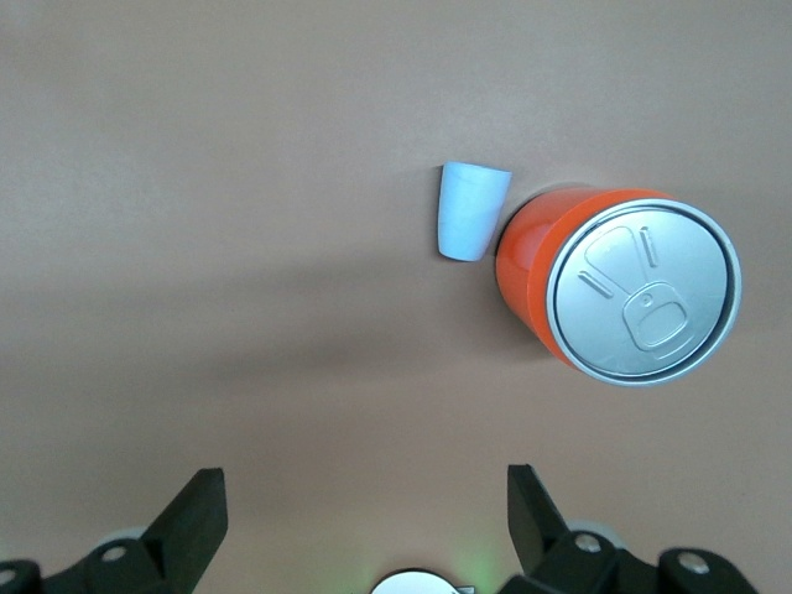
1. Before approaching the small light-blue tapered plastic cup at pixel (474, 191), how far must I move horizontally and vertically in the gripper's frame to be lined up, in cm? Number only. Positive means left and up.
[-9.8, 13.5]
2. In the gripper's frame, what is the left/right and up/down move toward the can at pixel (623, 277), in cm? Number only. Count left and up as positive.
[-20.7, 4.9]
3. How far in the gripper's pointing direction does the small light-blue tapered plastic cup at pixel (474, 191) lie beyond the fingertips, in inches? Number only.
15.0
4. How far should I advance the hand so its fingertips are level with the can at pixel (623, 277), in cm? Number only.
25.4
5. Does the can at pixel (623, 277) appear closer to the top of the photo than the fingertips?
yes
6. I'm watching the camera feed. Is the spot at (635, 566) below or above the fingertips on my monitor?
below
